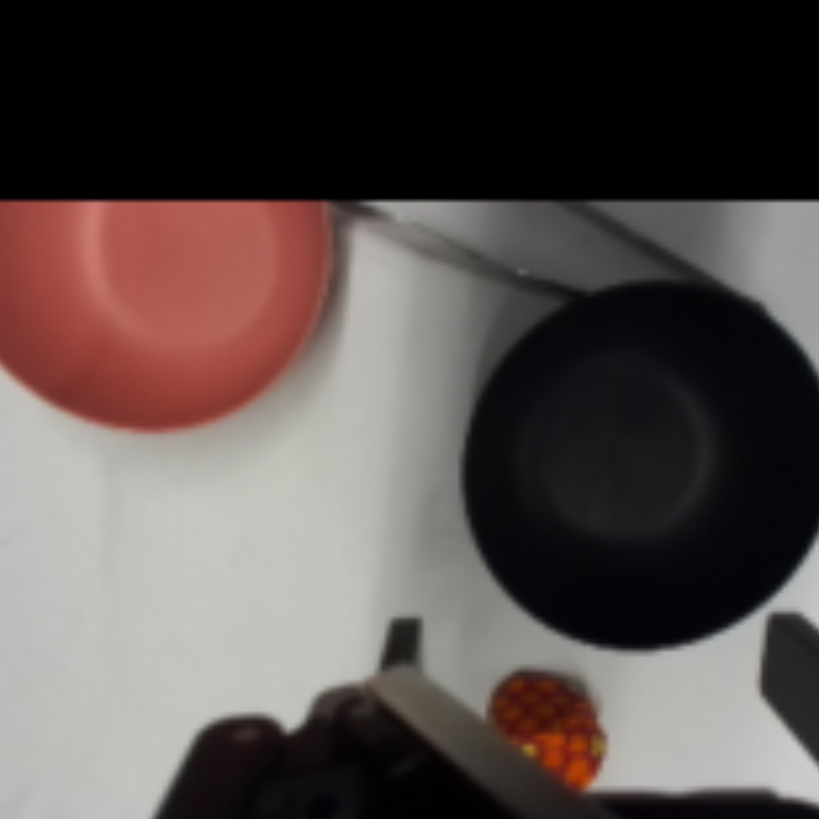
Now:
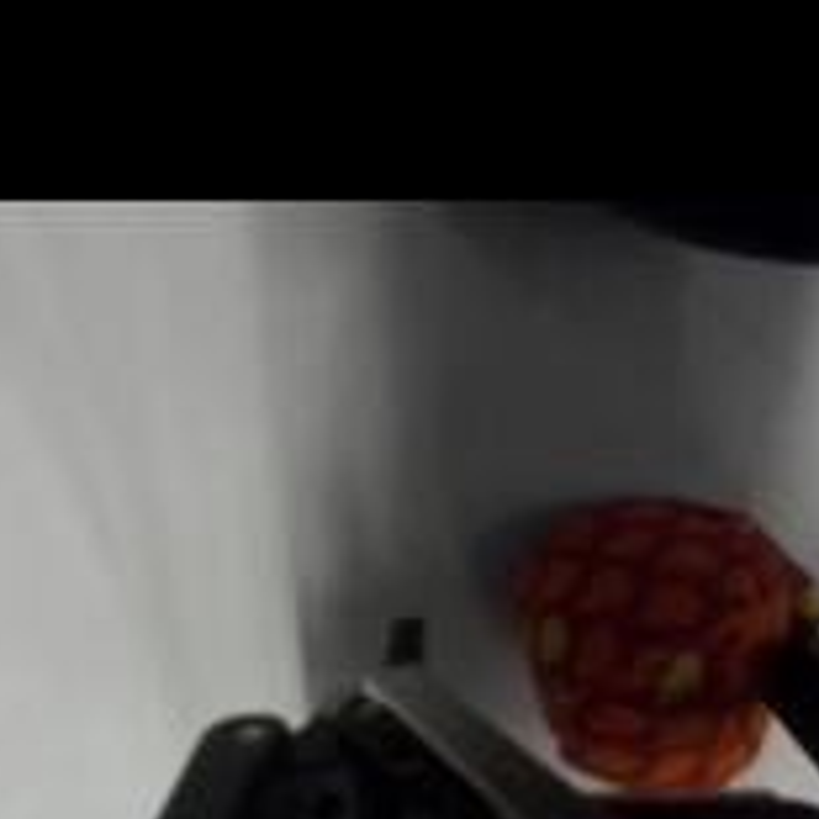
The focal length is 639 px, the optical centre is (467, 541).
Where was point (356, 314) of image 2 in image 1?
[445, 584]
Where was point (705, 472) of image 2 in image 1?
[573, 665]
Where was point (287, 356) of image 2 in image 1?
[415, 594]
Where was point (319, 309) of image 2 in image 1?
[431, 580]
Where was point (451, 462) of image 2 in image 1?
[471, 644]
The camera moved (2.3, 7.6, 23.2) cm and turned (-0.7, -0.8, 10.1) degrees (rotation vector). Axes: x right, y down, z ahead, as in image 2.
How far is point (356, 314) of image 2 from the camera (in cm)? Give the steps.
In image 1: (445, 584)
Lens distortion: small
Corrected for the turn = (445, 584) rotated by (0.7, 0.8, -10.1) degrees = (461, 579)
Parallax in y = 579 - 314 = 265 px
Pixels from centre = 579 - 541 = 38 px
Depth = (focal length * move down - pixels from centre * move ahead) / parallax = (639 * 7.6 - 38 * 23.2) / 265 = (4856.4 - 881.6) / 265 = 3974.8 / 265 = 15.0 cm
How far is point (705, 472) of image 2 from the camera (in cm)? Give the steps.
In image 1: (573, 665)
Lens distortion: small
Corrected for the turn = (573, 665) rotated by (0.7, 0.8, -10.1) degrees = (601, 636)
Parallax in y = 636 - 472 = 164 px
Pixels from centre = 636 - 541 = 95 px
Depth = (focal length * move down - pixels from centre * move ahead) / parallax = (639 * 7.6 - 95 * 23.2) / 164 = (4856.4 - 2204) / 164 = 2652.4 / 164 = 16.2 cm
